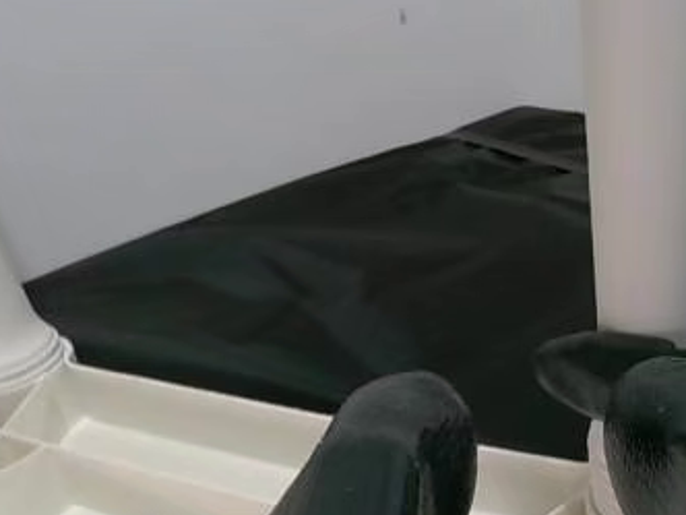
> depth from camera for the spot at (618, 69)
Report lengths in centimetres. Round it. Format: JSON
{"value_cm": 21}
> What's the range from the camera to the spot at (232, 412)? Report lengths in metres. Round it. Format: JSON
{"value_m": 0.40}
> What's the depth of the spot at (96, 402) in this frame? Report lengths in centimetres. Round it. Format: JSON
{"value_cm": 44}
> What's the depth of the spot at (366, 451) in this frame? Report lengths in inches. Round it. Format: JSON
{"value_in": 3}
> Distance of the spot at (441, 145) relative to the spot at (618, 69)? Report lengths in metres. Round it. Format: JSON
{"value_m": 0.57}
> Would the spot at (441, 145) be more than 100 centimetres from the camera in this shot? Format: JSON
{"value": false}
